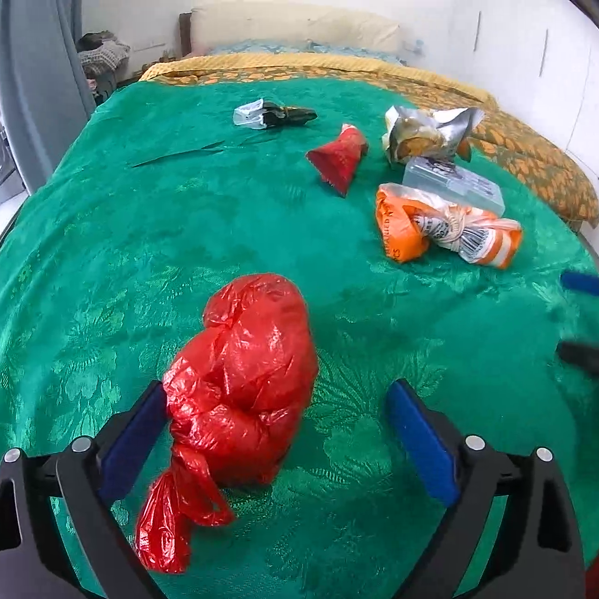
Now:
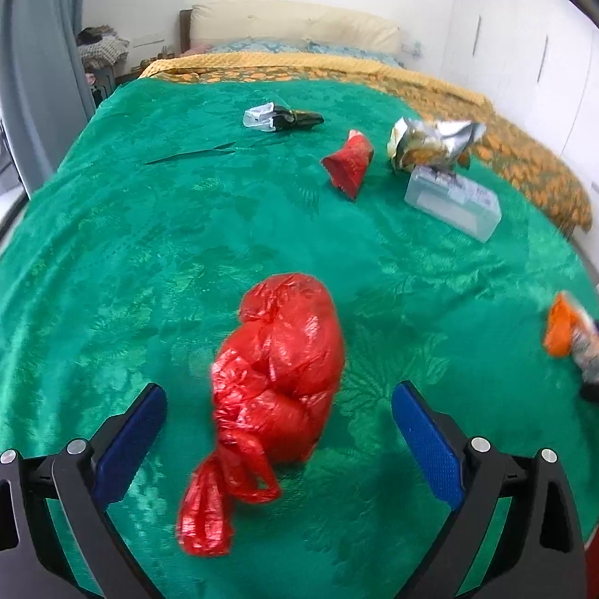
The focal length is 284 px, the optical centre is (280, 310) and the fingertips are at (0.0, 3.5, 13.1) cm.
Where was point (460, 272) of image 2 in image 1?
[459, 269]
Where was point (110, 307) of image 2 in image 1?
[85, 312]
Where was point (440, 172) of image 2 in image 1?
[438, 163]
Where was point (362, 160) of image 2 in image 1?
[352, 153]
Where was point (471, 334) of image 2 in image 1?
[471, 338]
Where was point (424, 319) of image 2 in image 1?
[417, 322]
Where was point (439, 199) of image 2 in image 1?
[436, 191]
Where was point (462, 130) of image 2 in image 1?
[459, 117]
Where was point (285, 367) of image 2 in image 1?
[240, 379]
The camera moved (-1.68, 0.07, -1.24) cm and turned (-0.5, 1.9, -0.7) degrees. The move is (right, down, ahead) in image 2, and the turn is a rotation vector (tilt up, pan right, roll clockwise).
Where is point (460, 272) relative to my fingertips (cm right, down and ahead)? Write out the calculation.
Match in image 1: (459, 269)
Lens distortion: too large to triangulate
Depth ≈ 17.3 cm
Right of the camera ≈ 12.9 cm
Down from the camera ≈ -2.7 cm
Offset = (right, down, depth) - fingertips = (12.9, -2.7, 17.3) - (0.0, 3.5, 13.1) = (12.9, -6.2, 4.2) cm
Between the fingers? no
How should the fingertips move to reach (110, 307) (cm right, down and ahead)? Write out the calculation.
Match in image 1: (85, 312)
Lens distortion: too large to triangulate
Depth ≈ 14.3 cm
Right of the camera ≈ -9.8 cm
Down from the camera ≈ -0.2 cm
Offset = (right, down, depth) - fingertips = (-9.8, -0.2, 14.3) - (0.0, 3.5, 13.1) = (-9.8, -3.7, 1.2) cm
Between the fingers? no
